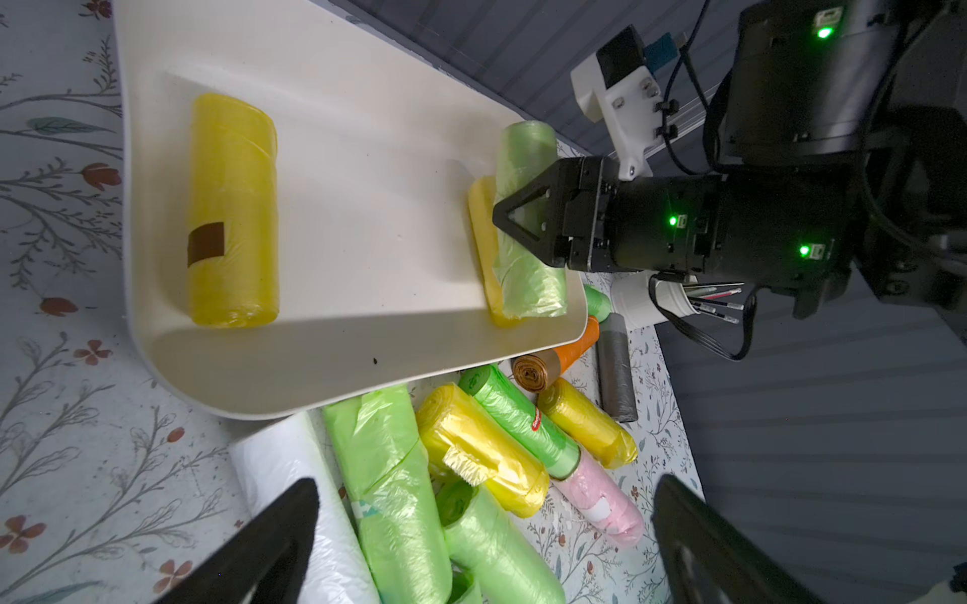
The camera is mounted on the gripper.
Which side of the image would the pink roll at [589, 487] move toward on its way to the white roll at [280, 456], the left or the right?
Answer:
left
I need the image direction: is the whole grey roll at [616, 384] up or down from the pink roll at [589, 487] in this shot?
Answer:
up
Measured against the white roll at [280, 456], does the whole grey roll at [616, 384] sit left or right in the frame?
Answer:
right
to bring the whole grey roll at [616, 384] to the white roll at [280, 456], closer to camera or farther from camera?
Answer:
closer
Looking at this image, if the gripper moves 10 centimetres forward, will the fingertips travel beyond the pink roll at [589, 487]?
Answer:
no
